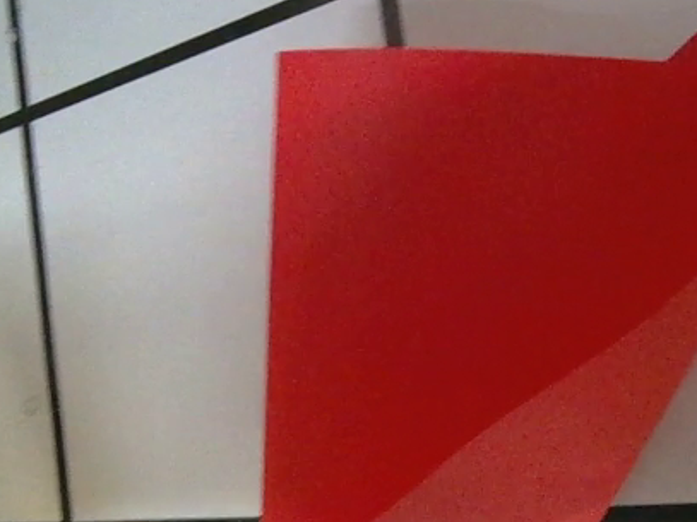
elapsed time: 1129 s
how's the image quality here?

a bit grainy and soft

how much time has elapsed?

1129 s

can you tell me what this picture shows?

a close-up of a flat red piece, possibly folded paper, over a whitish surface crossed by black lines.

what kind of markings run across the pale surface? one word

lines

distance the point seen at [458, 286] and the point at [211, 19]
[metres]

0.079 meters

